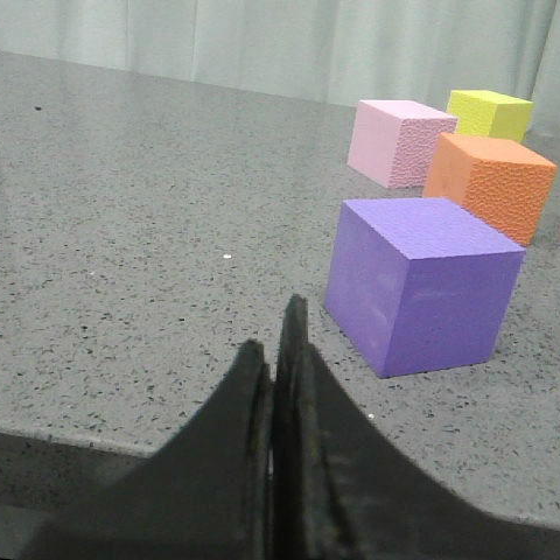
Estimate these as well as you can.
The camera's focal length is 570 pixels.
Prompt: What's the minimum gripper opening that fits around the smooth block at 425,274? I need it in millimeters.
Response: 82 mm.

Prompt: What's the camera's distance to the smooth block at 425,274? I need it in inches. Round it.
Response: 9 in.

